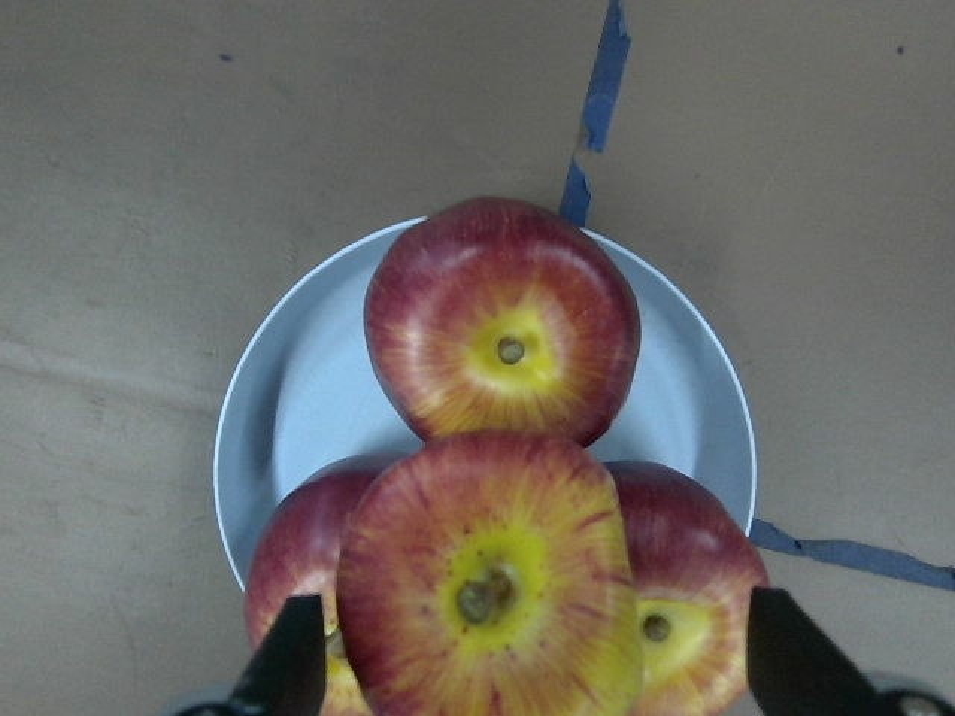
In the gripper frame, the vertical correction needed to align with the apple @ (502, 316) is 6.7cm up.
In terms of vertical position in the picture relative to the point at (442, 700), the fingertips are further up.
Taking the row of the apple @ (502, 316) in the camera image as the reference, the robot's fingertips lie below it.
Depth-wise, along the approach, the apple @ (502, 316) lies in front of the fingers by 2.2cm.
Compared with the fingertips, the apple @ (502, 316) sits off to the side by 0.7cm left.
